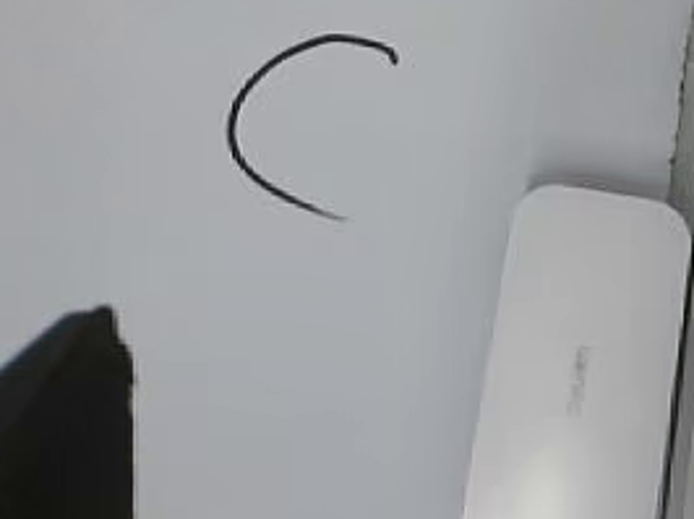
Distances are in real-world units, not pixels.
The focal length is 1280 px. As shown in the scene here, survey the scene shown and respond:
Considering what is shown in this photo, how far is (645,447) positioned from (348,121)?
0.158 metres

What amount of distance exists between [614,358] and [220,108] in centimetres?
17.2

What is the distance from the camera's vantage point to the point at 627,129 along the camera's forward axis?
456mm

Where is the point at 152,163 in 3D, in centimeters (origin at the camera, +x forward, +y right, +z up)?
(48.4, -7.2, 3.6)

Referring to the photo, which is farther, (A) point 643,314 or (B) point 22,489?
(A) point 643,314

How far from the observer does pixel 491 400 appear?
1.463 ft

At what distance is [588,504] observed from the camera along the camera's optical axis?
0.434 meters

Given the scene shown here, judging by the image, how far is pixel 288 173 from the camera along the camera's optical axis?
0.474 meters

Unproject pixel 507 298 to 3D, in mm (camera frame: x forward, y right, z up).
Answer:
(452, 57, -14)

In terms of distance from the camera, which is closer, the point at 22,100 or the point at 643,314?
the point at 643,314

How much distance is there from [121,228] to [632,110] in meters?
0.192

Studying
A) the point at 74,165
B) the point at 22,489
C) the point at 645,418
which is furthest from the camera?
the point at 74,165

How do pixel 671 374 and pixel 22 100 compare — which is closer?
pixel 671 374

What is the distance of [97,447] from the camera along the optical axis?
0.112 metres

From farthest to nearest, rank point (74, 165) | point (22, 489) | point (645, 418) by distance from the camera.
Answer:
point (74, 165) > point (645, 418) > point (22, 489)

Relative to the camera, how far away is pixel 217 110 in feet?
1.585

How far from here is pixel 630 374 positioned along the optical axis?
439 millimetres

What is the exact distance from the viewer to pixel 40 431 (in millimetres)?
99

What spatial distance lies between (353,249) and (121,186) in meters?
0.091

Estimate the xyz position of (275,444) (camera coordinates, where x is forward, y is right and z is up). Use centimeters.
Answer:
(45.9, -2.4, -6.4)

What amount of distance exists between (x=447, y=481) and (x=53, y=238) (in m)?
0.169

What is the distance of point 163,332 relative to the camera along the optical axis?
1.548 feet
